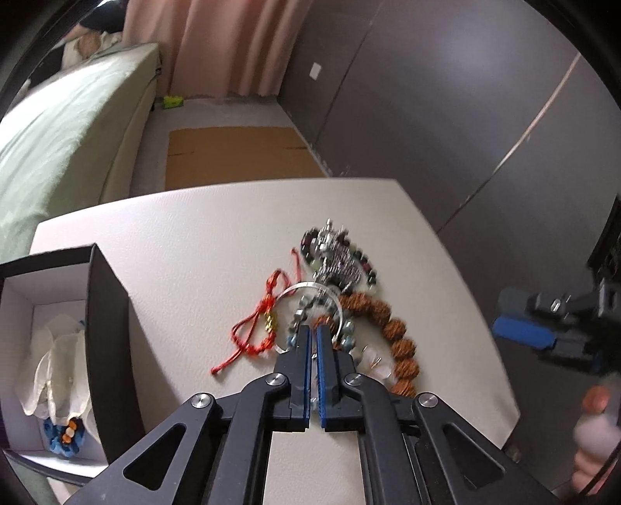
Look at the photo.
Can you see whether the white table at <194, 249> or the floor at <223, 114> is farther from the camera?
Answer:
floor
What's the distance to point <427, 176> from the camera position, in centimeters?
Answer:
59.3
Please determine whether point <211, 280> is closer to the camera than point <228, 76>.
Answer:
yes
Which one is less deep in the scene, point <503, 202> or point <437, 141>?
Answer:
point <503, 202>
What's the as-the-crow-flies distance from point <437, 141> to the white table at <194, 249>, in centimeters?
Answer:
66.5
